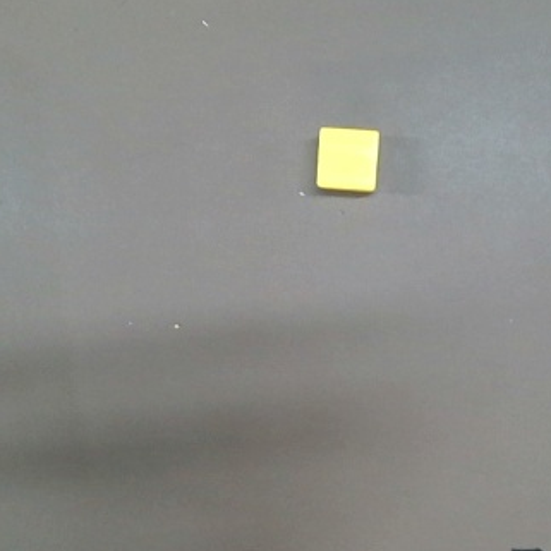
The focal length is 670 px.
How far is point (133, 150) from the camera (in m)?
0.609
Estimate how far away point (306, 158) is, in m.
0.604
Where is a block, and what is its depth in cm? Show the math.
Position in the image: (349, 160)
Endpoints: (345, 194), (350, 128)
Size in pixels = sqrt((350 - 345)^2 + (194 - 128)^2) = 66 px
Real size: about 5.5 cm
Distance = focal length * real size / size in pixels = 670 * 5.5 / 66 = 55.8 cm
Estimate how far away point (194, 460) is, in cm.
65.4
